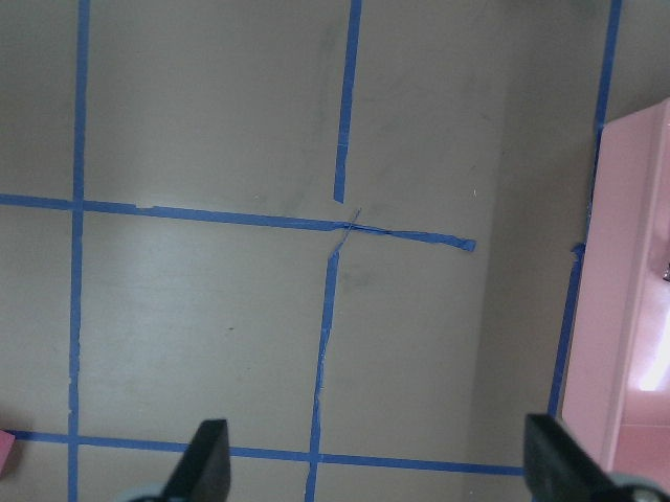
Q: Depth of point (159, 278) from the viewer in inches?
A: 18.4
Q: Distance of point (460, 214) from the lens in inches?
A: 18.2
Q: Quick one: depth of point (536, 303) in inches?
A: 18.7
Q: how far away is point (296, 390) from the camera in this shot
[inches]
A: 19.1
